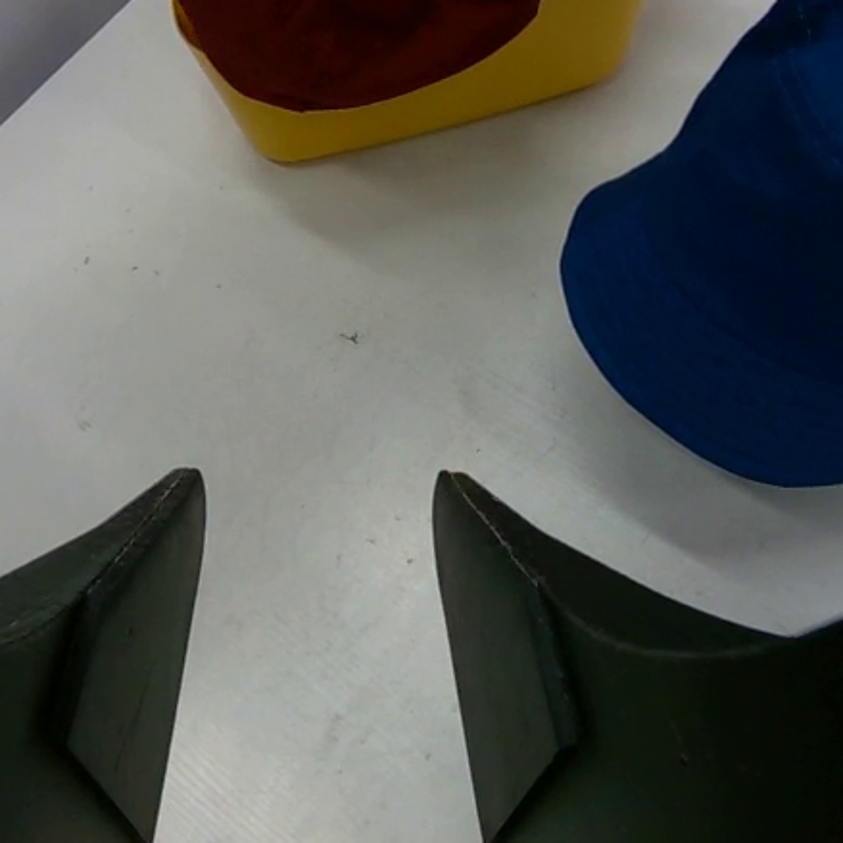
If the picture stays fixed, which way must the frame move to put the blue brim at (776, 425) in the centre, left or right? Right.
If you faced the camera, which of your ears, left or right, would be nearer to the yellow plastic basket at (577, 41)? Left.
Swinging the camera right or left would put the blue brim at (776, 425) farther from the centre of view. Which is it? Left.
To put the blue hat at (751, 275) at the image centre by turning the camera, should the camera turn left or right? Right.
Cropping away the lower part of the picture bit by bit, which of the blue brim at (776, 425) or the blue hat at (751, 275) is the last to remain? The blue hat.
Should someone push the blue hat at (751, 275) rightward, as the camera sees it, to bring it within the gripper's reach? No.
